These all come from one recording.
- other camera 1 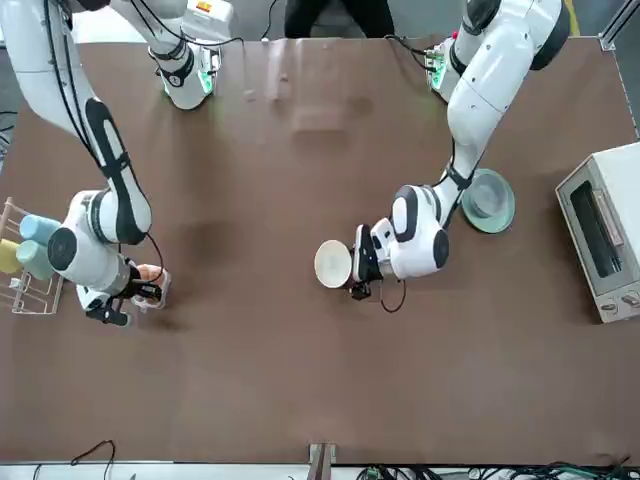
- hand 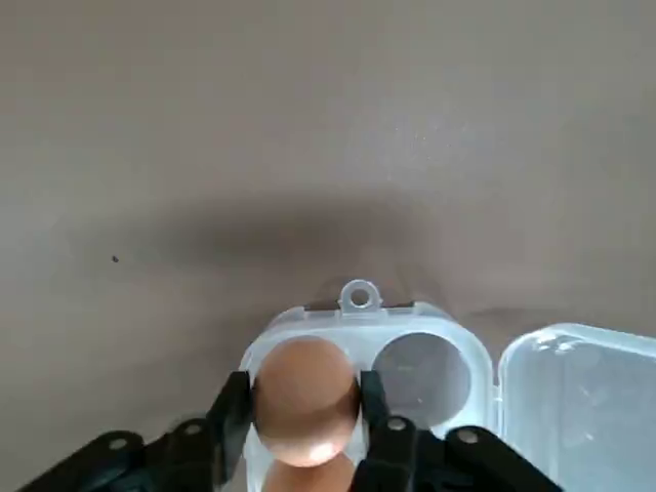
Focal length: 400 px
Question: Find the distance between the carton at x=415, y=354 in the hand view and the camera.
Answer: ~6.5 inches

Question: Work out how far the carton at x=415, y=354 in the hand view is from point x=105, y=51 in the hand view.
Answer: ~7.4 inches

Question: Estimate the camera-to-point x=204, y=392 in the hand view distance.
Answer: ~7.4 inches

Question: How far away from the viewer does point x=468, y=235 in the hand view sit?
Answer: ~6.9 inches

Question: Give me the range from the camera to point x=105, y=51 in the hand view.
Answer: ~6.8 inches

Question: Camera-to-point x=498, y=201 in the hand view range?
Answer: ~6.8 inches

